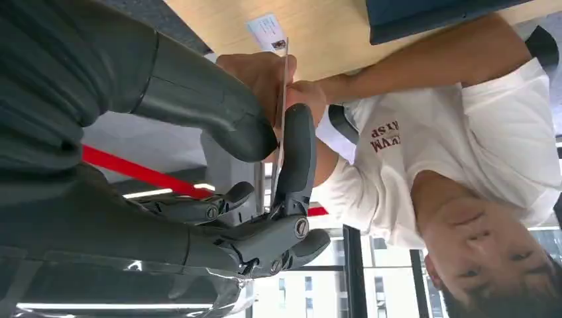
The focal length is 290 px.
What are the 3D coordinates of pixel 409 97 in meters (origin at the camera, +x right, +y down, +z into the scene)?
(0.304, -0.151, 0.680)

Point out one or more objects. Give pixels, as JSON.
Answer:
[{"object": "thin white card", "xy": [285, 90]}]

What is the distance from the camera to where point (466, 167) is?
0.56 m

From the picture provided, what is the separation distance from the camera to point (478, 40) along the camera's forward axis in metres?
0.45

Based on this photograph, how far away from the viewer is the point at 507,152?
0.49m

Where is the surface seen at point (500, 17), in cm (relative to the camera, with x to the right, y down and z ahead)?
(34.4, -22.5, 44.5)

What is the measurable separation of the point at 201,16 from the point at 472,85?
471mm

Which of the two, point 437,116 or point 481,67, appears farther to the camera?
point 437,116

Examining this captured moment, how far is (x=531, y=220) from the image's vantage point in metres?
0.49

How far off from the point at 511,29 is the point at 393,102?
0.932ft

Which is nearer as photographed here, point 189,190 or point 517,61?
point 517,61

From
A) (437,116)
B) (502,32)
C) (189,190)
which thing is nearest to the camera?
(502,32)

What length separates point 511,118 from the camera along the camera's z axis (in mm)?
477

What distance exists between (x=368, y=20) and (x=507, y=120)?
29.1cm

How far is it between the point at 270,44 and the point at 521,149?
474mm

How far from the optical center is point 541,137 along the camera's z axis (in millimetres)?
468

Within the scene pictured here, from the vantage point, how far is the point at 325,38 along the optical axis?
1.682 feet

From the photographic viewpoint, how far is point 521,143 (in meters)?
0.48
